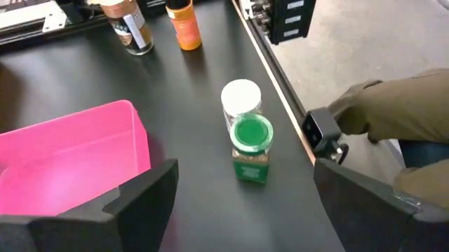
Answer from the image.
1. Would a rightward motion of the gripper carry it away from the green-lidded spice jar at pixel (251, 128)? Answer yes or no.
no
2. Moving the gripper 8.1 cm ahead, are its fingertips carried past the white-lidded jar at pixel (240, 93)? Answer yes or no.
no
